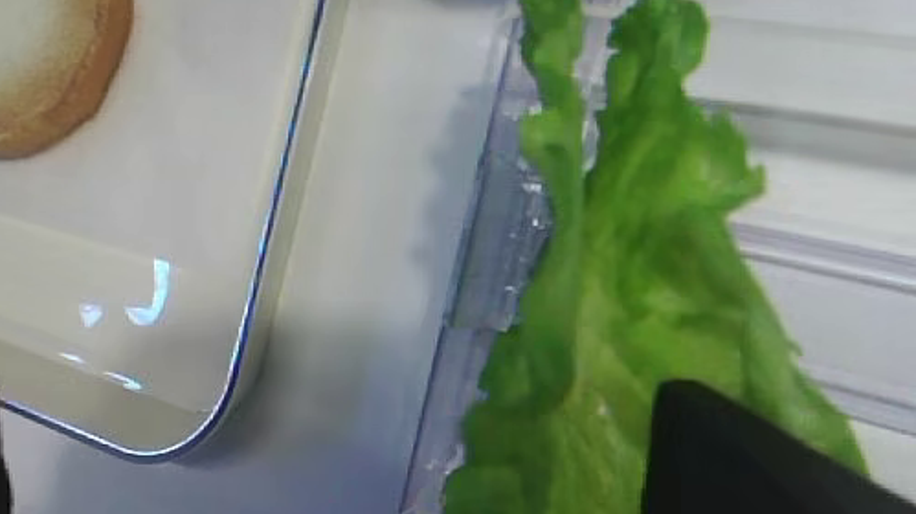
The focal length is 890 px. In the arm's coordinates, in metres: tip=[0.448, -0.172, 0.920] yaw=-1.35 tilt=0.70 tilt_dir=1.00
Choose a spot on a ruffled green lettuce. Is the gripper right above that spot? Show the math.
Ruffled green lettuce: pixel (621, 377)
Spot straight below the gripper: (553, 387)
Gap right in the picture ≈ 0.033 m
Gap up in the picture ≈ 0.006 m
Picture right, in the arm's axes = (cos(yaw), sin(yaw)) = (cos(-1.35), sin(-1.35)) = (0.219, -0.976)
Picture up, in the arm's axes = (-sin(yaw), cos(yaw)) = (0.976, 0.219)
Move = gap right × picture right + gap up × picture up = 0.033 × (0.219, -0.976) + 0.006 × (0.976, 0.219) = (0.013, -0.031) m
New position = tip + move = (0.448, -0.172) + (0.013, -0.031) = (0.461, -0.203) m
Distance to move = √(0.013² + (-0.031)²) = 0.034 m
Lined up (within 0.02 m)? 0.034 ≥ 0.02, so no
